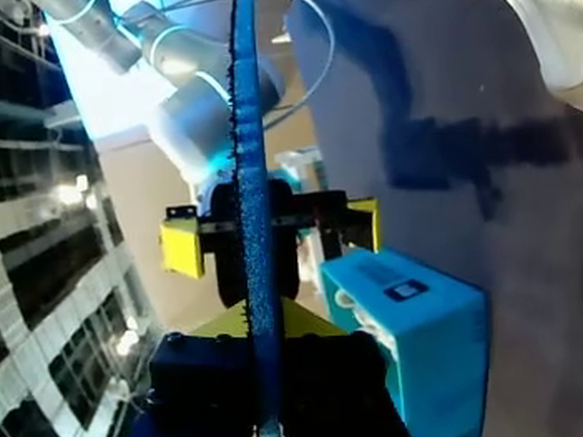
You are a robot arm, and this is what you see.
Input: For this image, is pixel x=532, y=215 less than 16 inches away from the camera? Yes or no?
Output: Yes.
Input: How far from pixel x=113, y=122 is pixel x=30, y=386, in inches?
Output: 172.4
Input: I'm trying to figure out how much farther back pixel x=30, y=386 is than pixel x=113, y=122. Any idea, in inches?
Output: 68.0
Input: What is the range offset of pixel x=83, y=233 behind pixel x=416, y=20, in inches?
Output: 212.0
